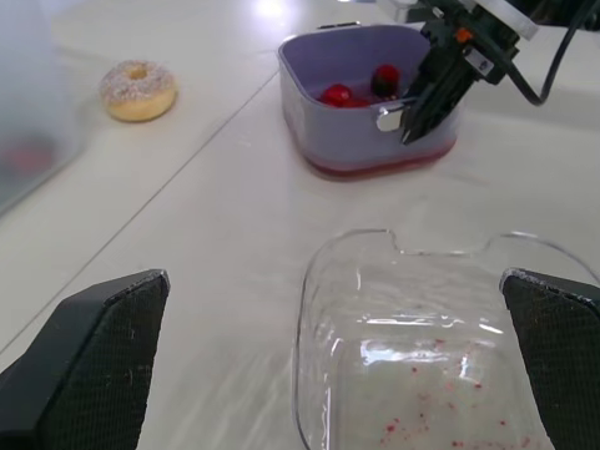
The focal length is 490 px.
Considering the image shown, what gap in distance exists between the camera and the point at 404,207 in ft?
1.314

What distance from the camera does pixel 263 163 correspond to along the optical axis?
0.450 metres

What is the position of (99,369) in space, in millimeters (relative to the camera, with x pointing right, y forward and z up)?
(-28, 66, -20)

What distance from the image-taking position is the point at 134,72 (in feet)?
1.701

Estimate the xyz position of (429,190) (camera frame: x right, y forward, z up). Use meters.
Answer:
(0.109, 0.417, 0.029)

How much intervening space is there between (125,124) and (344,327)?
328mm

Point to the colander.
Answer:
(351, 132)

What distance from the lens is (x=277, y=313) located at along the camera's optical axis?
32.3 centimetres

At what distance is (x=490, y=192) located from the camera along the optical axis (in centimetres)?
41.3

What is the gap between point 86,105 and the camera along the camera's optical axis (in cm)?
52.8

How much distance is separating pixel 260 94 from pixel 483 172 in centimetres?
25.0

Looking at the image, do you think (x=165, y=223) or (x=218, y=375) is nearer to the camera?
(x=218, y=375)

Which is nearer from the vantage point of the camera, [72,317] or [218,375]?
[72,317]

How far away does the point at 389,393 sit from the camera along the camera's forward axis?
0.281 meters

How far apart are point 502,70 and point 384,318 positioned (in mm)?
184

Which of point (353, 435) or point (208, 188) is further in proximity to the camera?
point (208, 188)

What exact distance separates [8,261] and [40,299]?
0.055m

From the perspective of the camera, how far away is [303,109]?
1.287 ft
